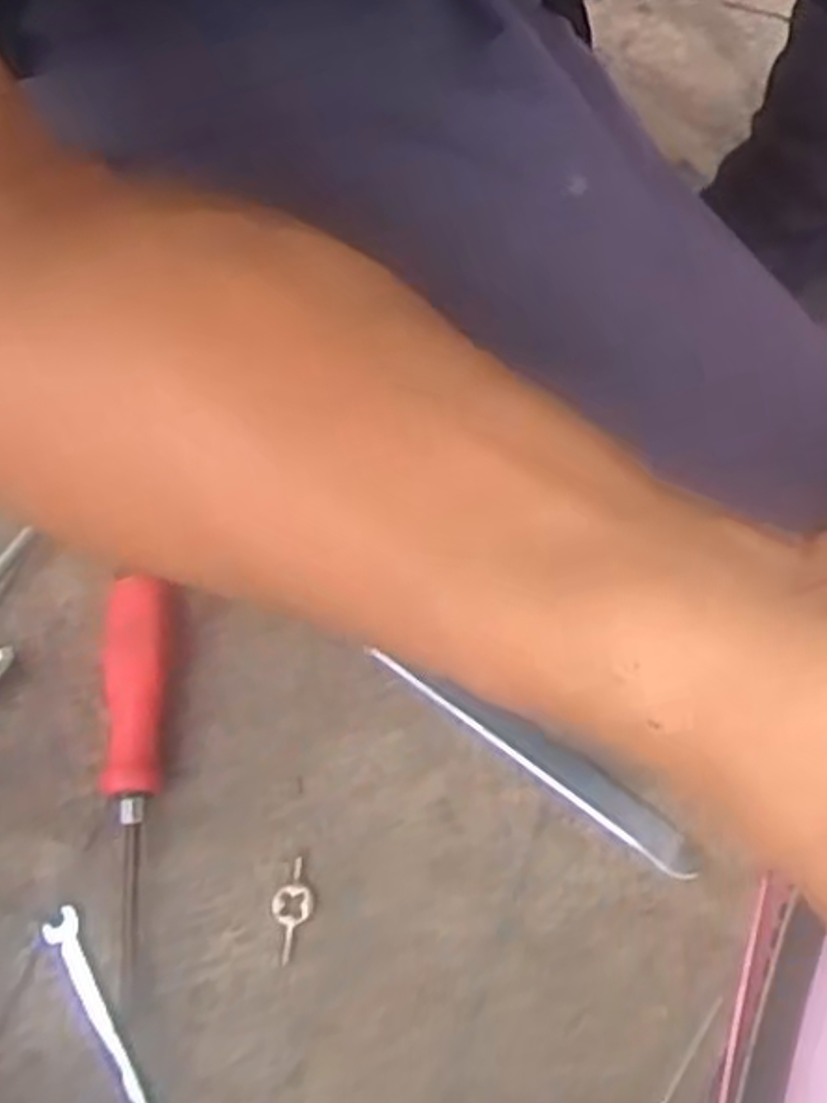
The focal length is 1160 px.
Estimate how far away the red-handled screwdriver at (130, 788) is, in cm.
53.8
